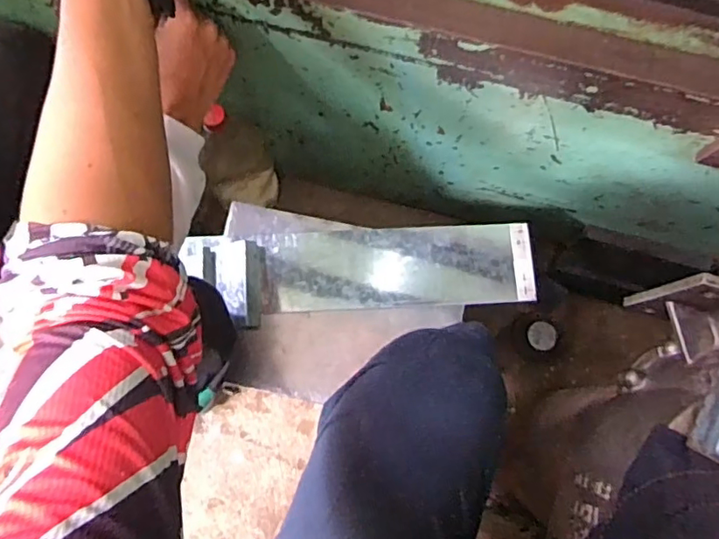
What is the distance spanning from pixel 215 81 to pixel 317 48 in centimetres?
11.2

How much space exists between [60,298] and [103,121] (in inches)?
4.94

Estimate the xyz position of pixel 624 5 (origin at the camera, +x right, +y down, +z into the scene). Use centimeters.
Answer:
(22.6, -22.5, 47.8)

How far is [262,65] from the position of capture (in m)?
0.719

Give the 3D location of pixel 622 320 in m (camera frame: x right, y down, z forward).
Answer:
(0.425, 0.083, 0.907)

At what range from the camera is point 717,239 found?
29.48 inches

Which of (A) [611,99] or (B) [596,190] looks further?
(B) [596,190]

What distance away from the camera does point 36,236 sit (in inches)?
12.78

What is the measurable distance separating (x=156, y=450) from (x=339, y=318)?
18.49 inches

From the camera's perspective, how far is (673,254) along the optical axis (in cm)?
80.3

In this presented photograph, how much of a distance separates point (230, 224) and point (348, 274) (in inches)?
6.86

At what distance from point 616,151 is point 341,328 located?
0.396m

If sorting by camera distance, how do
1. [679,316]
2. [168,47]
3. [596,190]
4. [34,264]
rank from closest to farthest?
[34,264], [168,47], [679,316], [596,190]

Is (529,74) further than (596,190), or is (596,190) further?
(596,190)

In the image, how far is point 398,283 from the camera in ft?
2.472

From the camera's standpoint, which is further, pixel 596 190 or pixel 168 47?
pixel 596 190

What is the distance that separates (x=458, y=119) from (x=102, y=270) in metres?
0.464

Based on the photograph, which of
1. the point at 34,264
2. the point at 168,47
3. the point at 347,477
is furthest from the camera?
the point at 168,47

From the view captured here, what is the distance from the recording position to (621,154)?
648mm

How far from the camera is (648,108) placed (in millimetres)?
540

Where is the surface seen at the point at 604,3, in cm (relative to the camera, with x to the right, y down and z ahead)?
(21.0, -22.8, 48.1)

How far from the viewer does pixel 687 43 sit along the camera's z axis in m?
0.491

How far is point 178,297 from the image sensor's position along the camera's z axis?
359 mm
